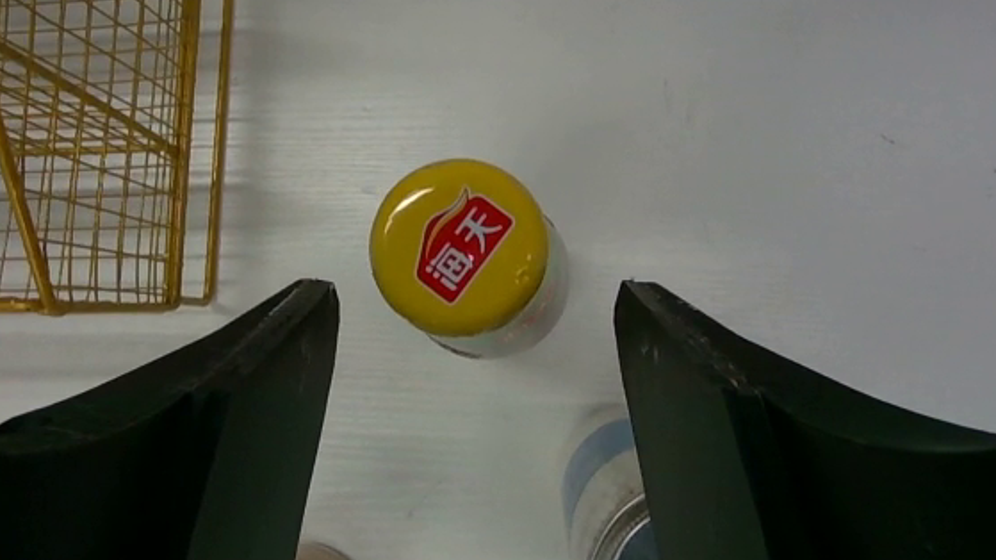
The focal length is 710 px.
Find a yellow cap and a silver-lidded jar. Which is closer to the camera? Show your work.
Yellow cap: pixel (457, 247), depth ~ 12.5 cm
Silver-lidded jar: pixel (595, 539), depth ~ 16.6 cm
Depths: 12.5 < 16.6
Answer: yellow cap
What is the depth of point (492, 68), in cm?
32.7
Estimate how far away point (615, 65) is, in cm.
32.4
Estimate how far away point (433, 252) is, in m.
0.125
